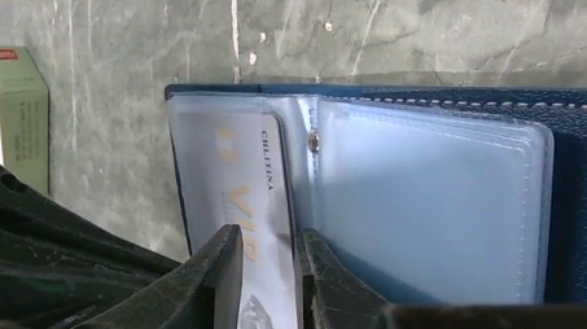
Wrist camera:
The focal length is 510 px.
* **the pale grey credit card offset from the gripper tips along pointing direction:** 2.5 centimetres
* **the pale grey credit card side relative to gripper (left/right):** Left
